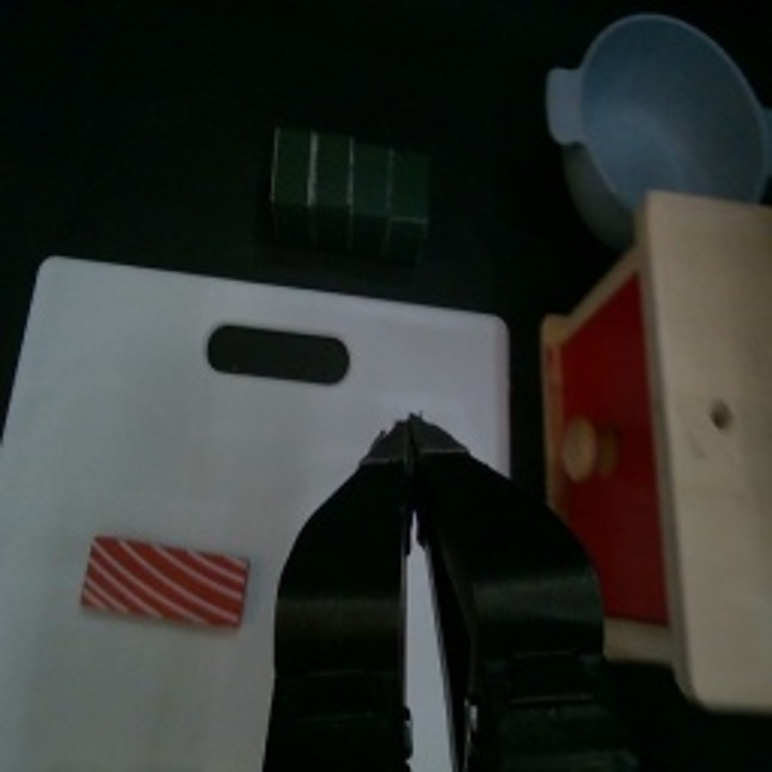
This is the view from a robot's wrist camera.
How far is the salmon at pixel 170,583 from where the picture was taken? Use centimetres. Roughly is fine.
22
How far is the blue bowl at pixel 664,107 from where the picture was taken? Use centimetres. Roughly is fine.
29
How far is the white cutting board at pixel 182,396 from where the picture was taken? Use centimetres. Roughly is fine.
25
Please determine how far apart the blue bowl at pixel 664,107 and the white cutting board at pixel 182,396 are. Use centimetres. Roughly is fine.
31
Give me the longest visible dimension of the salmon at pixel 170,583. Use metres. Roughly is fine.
0.07
